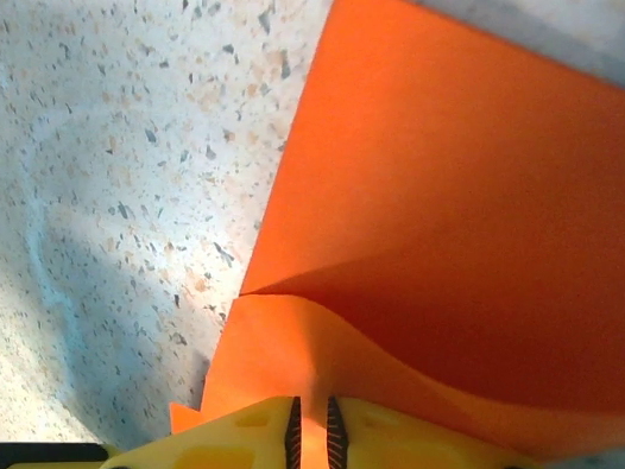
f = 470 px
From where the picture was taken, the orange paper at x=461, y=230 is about seven centimetres away.
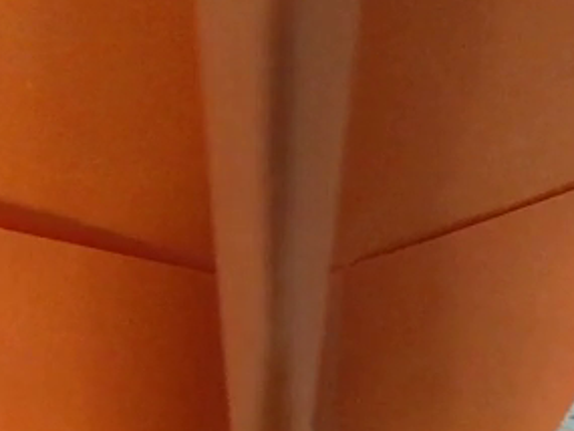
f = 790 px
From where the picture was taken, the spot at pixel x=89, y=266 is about eight centimetres away.
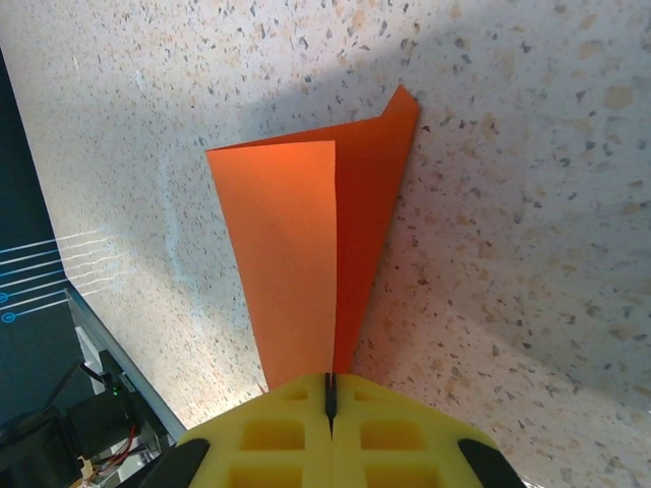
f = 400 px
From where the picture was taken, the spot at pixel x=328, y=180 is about eleven centimetres away.
